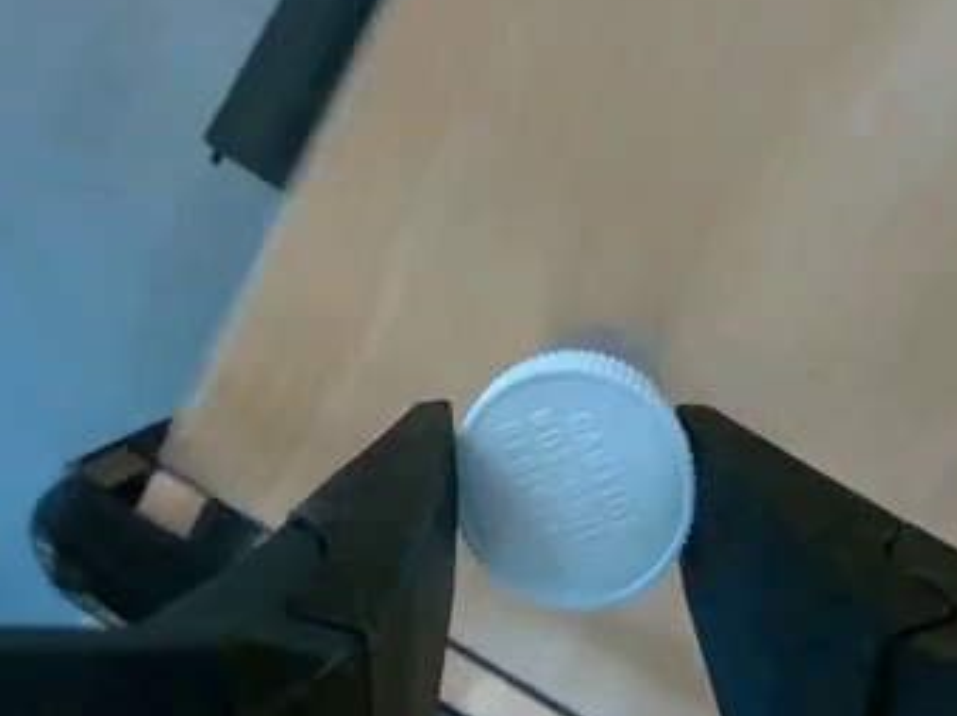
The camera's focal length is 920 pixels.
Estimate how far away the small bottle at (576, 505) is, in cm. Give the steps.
True span ≈ 2.7 cm
Edge pixels: (576, 349), (576, 609)
Apparent span = 609 − 349 = 260 px
Distance = focal length × true span ÷ apparent span = 920 × 2.7 ÷ 260 = 9.6 cm
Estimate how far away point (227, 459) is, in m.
0.177
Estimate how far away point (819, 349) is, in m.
0.157
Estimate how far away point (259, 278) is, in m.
0.172
